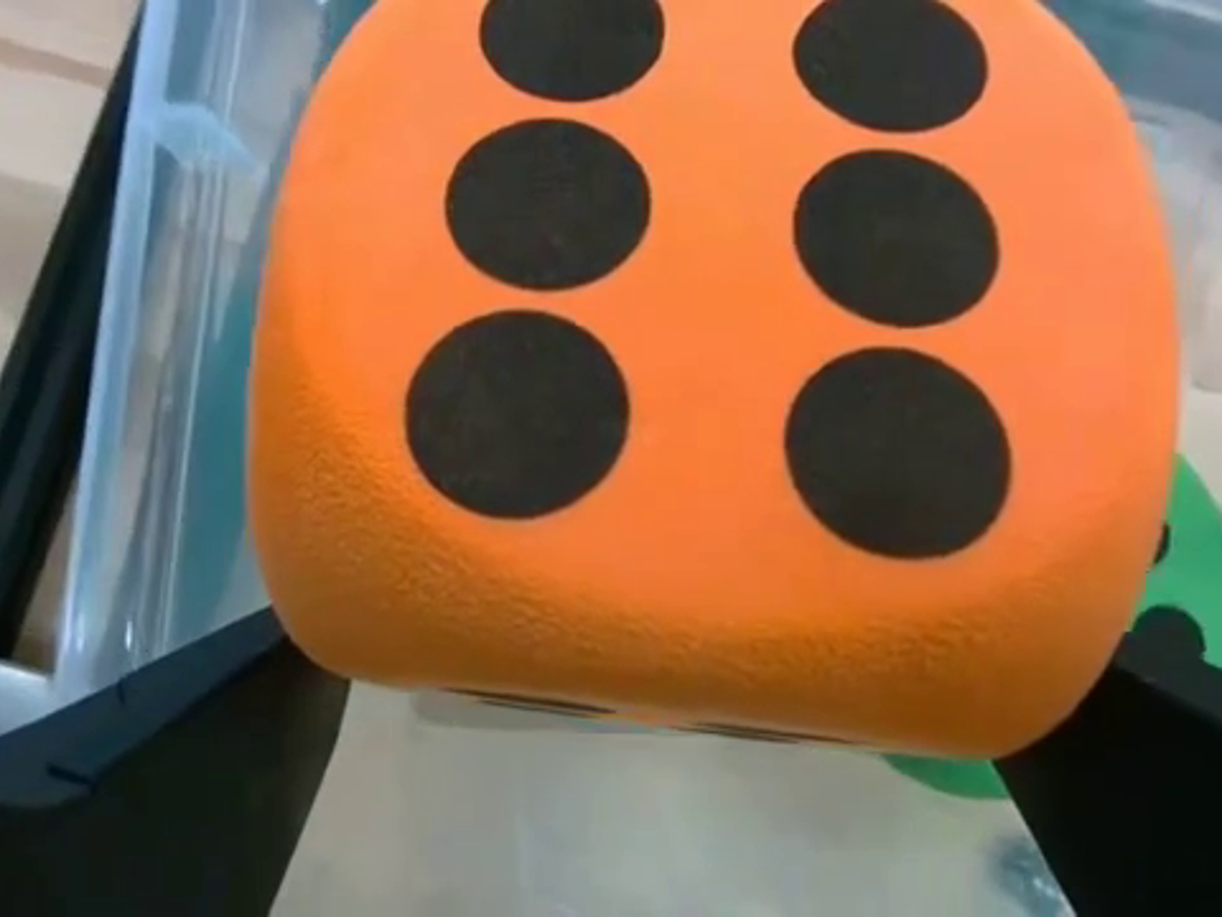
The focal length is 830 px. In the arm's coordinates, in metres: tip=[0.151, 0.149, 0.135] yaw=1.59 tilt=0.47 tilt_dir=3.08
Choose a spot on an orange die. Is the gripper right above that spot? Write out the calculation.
Orange die: at (716, 357)
Spot straight below the gripper: (658, 609)
Offset right in the image ~ -0.002 m
Offset up in the image ~ 0.022 m
Image right, in the arm's axes = (cos(yaw), sin(yaw)) = (cos(1.59), sin(1.59)) = (-0.019, 1.000)
Image up, in the arm's axes = (-sin(yaw), cos(yaw)) = (-1.000, -0.019)
Move = offset right * image right + offset up * image up = -0.002 * (-0.019, 1.000) + 0.022 * (-1.000, -0.019) = (-0.022, -0.002) m
Goal = tip + move = (0.151, 0.149) + (-0.022, -0.002) = (0.129, 0.147) m
Length of the move = sqrt((-0.022)**2 + (-0.002)**2) = 0.022 m
Lined up (within 0.02 m)? 0.022 >= 0.02, so no
